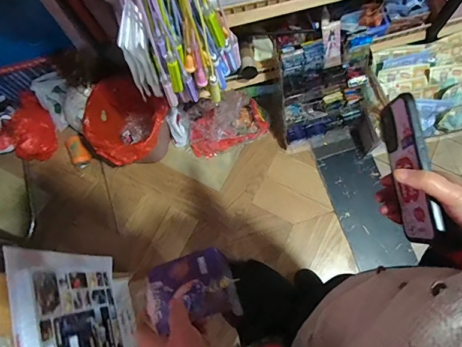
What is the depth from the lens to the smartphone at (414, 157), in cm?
40.9
